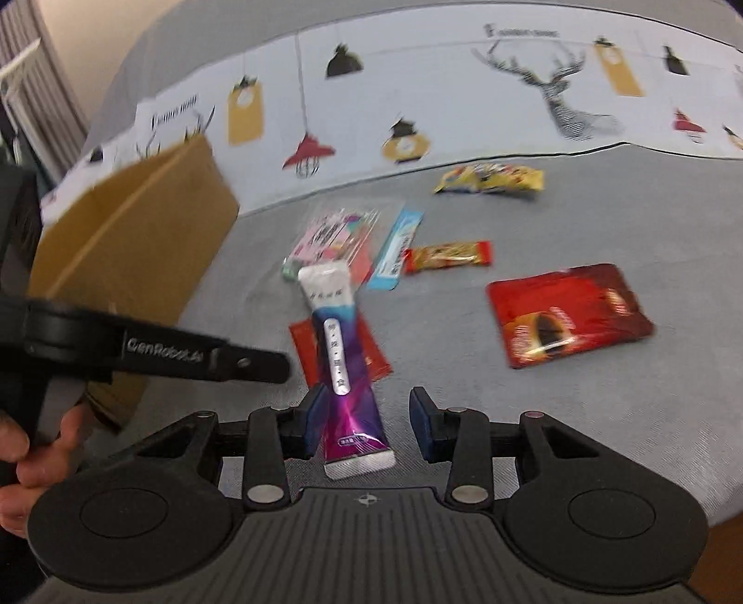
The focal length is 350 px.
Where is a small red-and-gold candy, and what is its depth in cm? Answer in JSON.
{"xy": [447, 254], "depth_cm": 27.4}
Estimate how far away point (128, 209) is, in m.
0.25
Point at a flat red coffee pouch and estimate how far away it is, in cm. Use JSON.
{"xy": [572, 315], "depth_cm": 20.7}
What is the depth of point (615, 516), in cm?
4.2
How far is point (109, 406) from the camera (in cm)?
23.0
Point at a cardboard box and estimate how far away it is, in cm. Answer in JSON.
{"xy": [135, 259], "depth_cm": 26.9}
